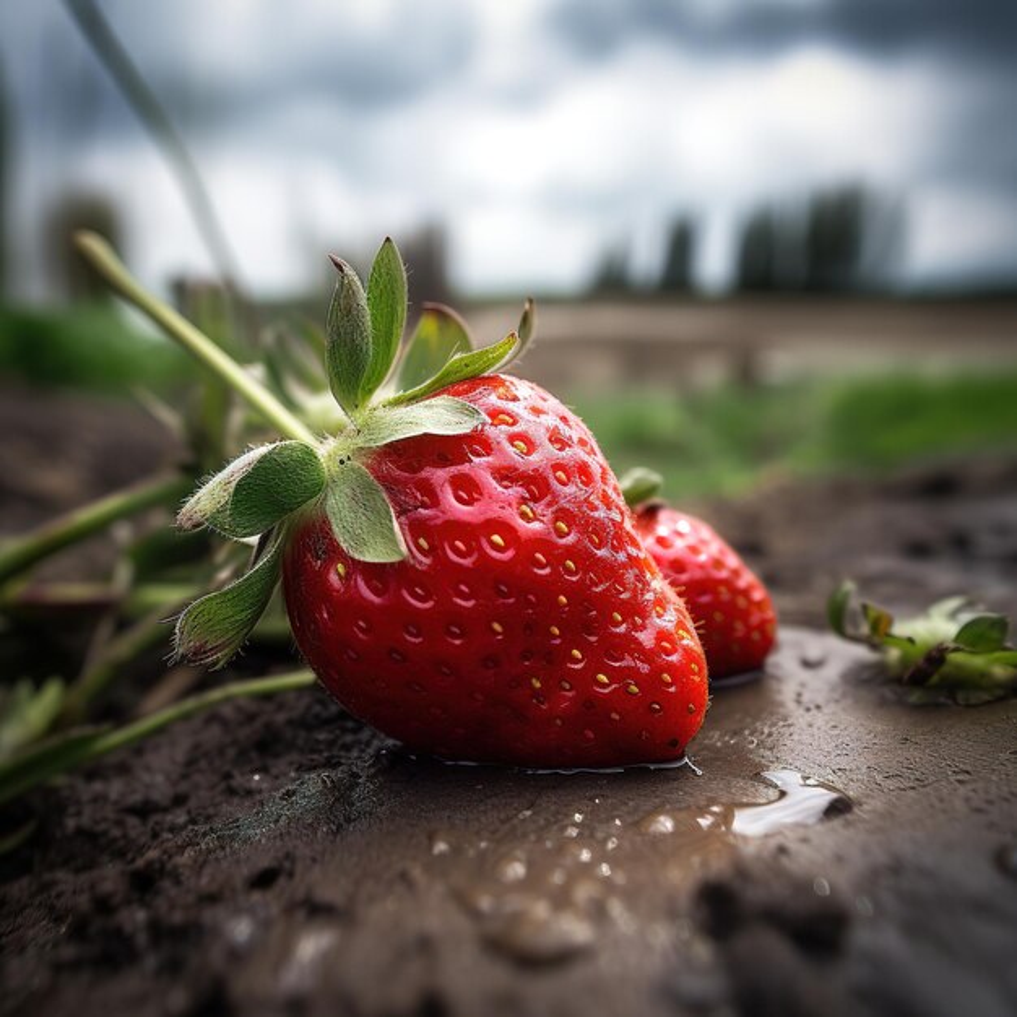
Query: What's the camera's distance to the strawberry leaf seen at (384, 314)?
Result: about 12.1 centimeters
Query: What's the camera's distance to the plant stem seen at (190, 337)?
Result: about 13.8 centimeters
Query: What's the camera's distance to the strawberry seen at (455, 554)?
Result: about 11.3 centimeters
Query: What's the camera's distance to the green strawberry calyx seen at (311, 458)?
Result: about 11.4 centimeters
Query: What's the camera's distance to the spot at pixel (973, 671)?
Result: about 13.1 centimeters
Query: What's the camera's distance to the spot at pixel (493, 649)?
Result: about 11.4 centimeters
